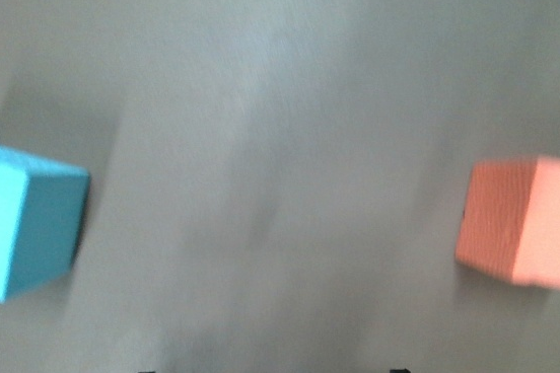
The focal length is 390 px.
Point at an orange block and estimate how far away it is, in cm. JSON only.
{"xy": [541, 226], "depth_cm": 18.8}
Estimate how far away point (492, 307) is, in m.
0.255
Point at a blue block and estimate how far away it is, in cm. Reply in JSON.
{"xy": [25, 232], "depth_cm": 18.2}
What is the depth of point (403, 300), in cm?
24.9
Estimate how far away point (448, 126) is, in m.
0.237
